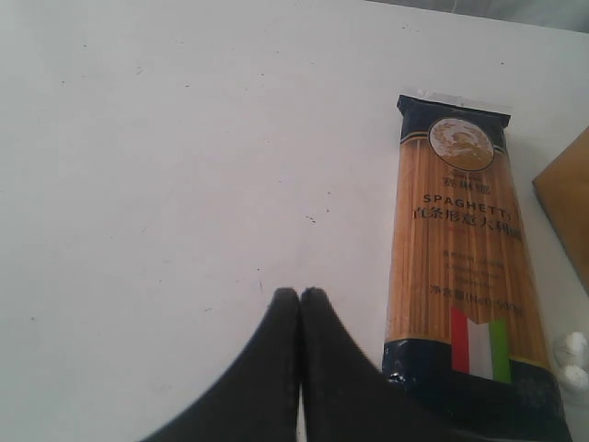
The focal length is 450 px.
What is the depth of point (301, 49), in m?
0.535
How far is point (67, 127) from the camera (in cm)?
39.0
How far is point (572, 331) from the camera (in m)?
0.278
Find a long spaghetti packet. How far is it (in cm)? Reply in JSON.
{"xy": [465, 347], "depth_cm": 23.6}
